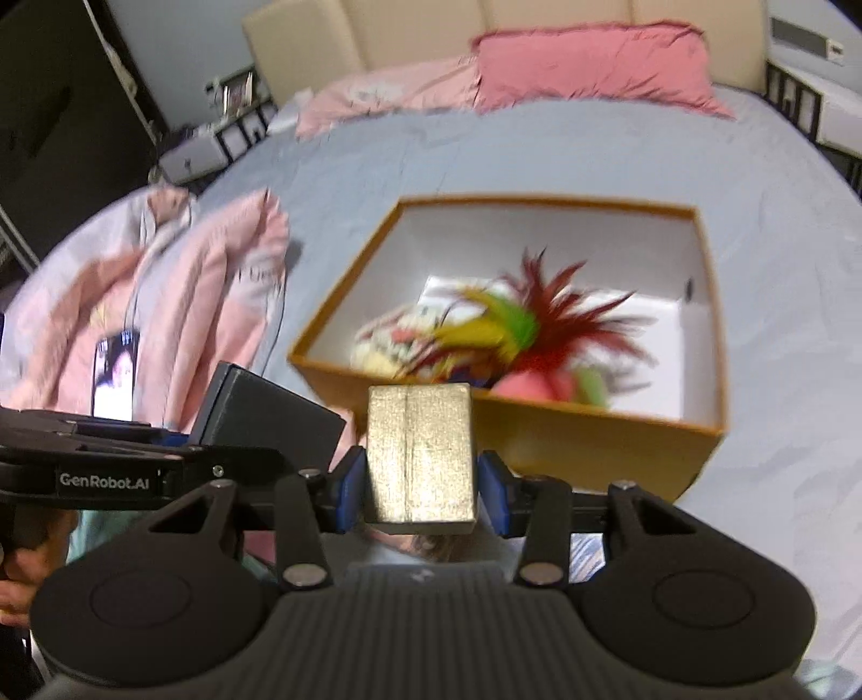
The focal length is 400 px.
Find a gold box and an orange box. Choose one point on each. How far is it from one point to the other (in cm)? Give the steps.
Gold box: at (421, 453), depth: about 13.5 cm
Orange box: at (593, 447), depth: about 23.0 cm
Difference across the image: about 10.7 cm
Depth difference = 23.0 - 13.5 = 9.5 cm
Distance = sqrt(difference across the image^2 + depth difference^2) = sqrt(10.7^2 + 9.5^2) = 14.3 cm
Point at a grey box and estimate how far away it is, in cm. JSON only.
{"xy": [270, 415], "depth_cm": 19.4}
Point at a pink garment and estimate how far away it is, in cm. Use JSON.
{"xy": [178, 291], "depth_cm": 41.6}
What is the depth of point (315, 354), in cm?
32.8
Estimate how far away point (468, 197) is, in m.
0.37
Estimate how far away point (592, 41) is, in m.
0.77
